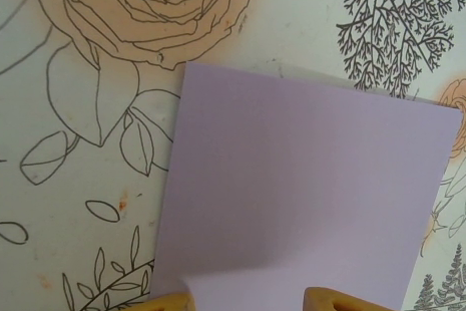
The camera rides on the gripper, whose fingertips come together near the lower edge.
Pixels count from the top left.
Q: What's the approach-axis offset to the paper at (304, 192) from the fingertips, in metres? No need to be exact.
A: 0.02 metres
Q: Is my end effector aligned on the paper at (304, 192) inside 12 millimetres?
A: Nope
